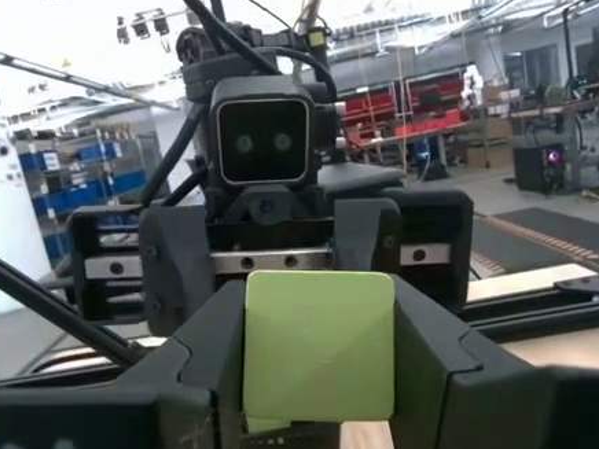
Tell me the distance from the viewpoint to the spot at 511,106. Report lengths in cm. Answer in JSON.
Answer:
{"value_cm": 492.1}
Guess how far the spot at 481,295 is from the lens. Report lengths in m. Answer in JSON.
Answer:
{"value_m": 0.600}
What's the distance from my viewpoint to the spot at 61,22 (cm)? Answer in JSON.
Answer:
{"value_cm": 371.4}
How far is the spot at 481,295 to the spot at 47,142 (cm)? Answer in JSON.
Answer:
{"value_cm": 426.4}
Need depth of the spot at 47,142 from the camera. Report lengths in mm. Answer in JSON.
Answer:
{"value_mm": 3895}
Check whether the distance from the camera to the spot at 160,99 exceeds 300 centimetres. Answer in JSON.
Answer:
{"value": true}
